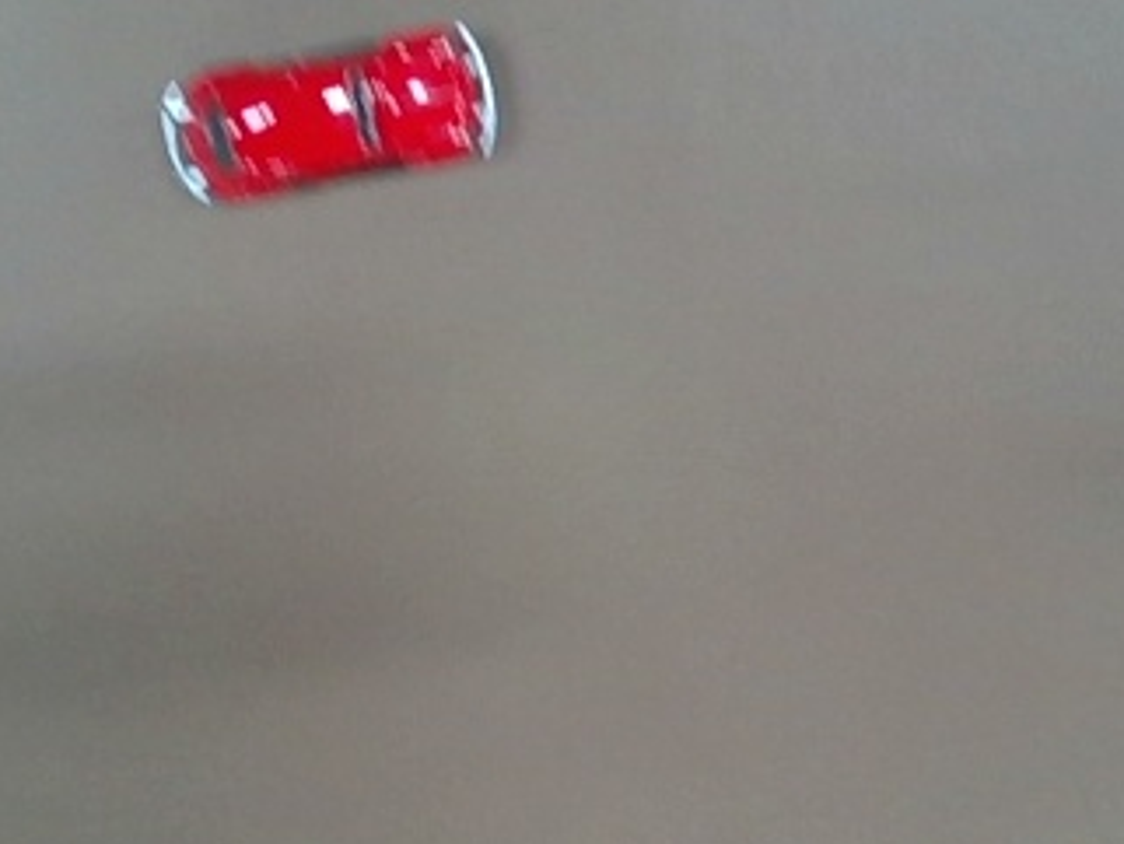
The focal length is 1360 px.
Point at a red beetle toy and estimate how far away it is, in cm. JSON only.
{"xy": [334, 120], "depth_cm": 47.5}
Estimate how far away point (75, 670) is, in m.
0.555
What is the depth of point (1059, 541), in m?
0.529
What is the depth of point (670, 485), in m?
0.527
